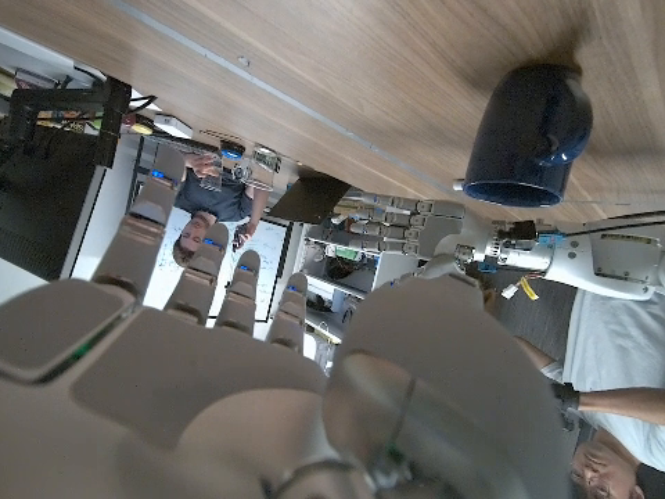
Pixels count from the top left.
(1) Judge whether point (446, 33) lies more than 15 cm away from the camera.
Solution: Yes.
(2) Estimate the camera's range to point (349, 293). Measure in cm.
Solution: 237.0
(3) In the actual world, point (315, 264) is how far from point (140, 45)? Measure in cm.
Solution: 235.4
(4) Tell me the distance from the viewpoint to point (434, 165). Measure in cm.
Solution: 61.9
